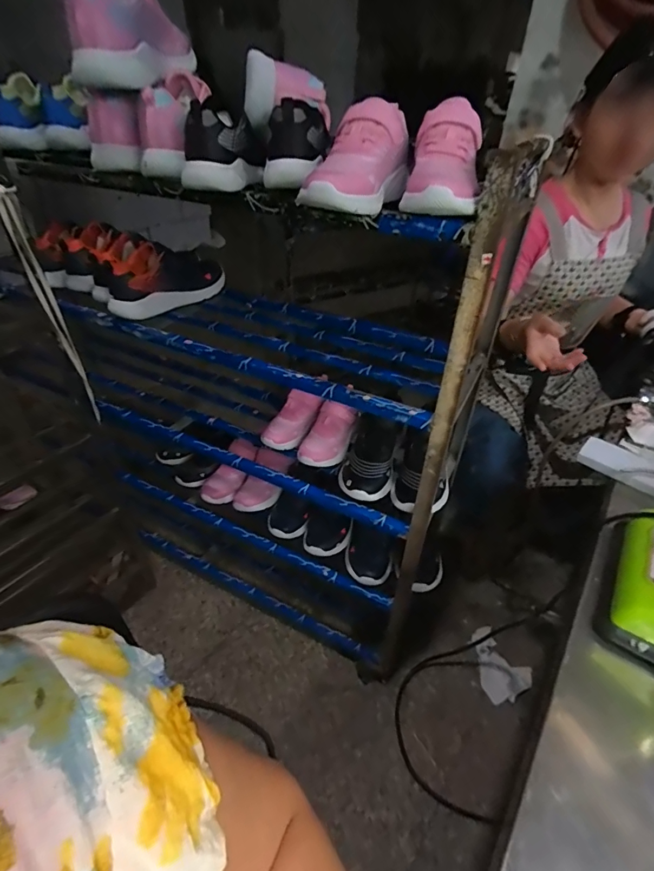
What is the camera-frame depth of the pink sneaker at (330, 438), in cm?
90.2
